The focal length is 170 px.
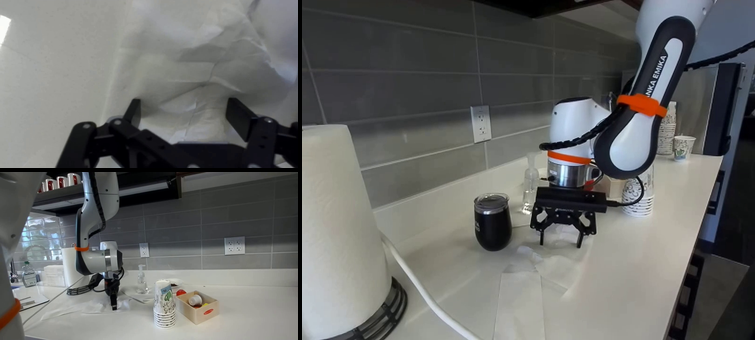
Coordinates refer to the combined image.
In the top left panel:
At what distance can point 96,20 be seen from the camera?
0.130 m

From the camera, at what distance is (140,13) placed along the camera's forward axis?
0.426ft

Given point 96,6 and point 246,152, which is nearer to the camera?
point 246,152

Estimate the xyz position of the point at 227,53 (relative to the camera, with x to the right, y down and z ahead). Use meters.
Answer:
(0.066, -0.027, 0.145)

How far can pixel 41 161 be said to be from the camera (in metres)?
0.167

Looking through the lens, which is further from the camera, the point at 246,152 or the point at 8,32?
the point at 8,32

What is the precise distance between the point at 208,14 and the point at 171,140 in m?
0.121

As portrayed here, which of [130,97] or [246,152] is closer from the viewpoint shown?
[246,152]

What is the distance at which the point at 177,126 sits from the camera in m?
0.168

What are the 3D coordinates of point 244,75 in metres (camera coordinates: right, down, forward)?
(0.084, -0.008, 0.152)

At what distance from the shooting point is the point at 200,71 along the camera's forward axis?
5.88 inches

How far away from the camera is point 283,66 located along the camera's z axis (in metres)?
0.155

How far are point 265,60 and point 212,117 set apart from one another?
6.8cm

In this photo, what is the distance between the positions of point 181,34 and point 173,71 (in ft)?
0.100

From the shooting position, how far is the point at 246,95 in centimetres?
16.2

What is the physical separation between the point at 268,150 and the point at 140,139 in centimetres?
6.2

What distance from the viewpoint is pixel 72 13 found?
0.127 metres
